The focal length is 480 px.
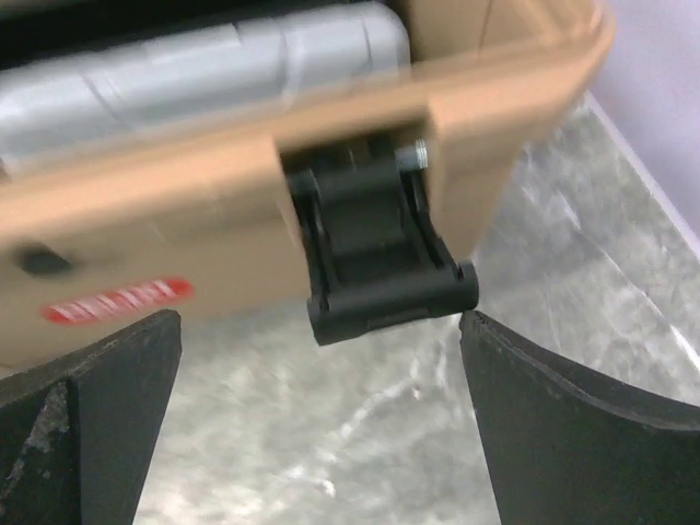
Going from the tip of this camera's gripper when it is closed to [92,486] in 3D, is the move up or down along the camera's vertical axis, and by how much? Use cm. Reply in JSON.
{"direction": "down", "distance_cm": 2.8}

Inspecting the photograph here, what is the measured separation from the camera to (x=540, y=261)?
31.4 cm

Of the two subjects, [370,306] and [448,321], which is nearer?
[370,306]

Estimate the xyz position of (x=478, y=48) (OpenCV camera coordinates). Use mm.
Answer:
(56, -93, 208)

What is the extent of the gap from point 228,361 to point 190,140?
181mm

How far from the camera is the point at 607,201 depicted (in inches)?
13.00

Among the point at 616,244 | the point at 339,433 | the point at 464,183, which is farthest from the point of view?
the point at 616,244

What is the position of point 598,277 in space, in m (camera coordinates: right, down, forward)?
(0.158, 0.009, 0.306)

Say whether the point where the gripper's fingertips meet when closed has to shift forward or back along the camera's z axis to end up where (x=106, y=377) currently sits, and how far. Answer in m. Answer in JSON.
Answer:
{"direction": "back", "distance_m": 0.048}

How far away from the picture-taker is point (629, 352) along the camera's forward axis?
28.3cm

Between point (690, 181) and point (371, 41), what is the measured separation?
0.255m

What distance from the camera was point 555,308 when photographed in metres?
0.298

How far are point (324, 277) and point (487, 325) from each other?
62 millimetres

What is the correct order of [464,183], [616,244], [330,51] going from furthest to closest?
1. [616,244]
2. [330,51]
3. [464,183]

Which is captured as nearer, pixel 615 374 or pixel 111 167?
pixel 111 167

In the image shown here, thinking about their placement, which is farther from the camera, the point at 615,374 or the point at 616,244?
the point at 616,244

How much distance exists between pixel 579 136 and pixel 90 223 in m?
0.339

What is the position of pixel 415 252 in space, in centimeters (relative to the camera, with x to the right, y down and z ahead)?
(2.3, -0.4, 17.3)

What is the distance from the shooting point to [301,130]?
150 mm

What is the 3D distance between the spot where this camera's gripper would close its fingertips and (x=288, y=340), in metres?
0.158

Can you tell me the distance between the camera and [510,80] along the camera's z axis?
15.1 cm

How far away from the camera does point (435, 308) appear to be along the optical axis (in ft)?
0.507

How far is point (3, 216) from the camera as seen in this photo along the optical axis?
0.477ft

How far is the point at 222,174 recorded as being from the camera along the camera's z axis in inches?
5.77

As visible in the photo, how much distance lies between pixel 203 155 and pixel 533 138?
11.3cm

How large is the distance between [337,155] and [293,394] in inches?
6.86

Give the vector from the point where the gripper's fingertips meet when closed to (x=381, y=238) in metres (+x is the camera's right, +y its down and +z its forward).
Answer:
(0.022, -0.027, 0.027)
